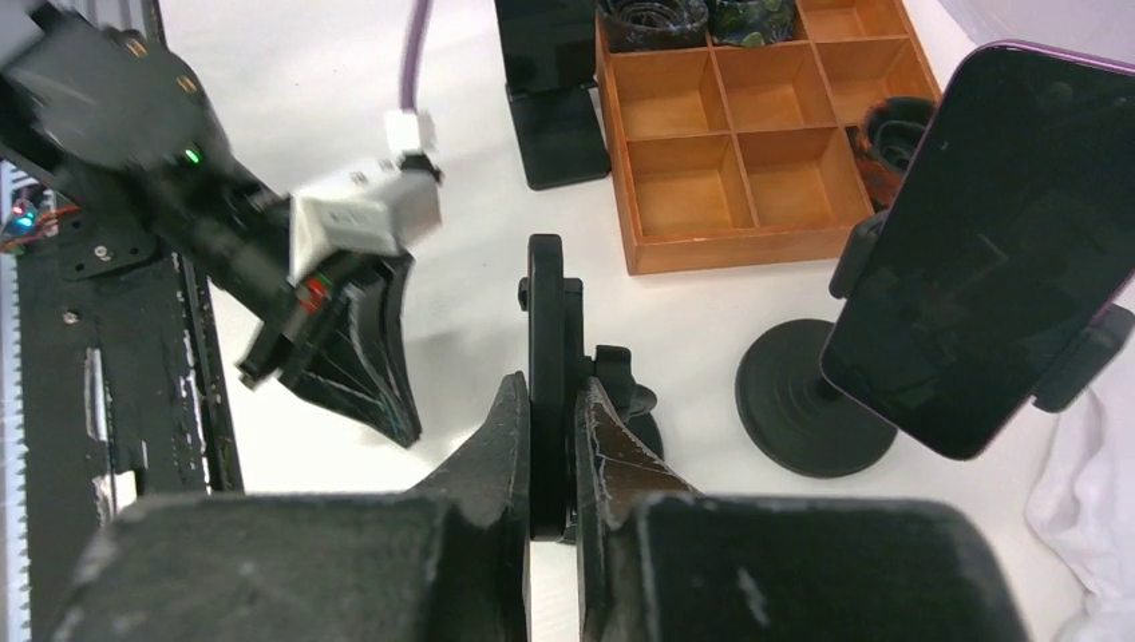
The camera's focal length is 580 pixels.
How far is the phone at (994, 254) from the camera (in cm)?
19.7
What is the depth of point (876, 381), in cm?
24.4
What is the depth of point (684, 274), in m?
0.443
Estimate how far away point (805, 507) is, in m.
0.034
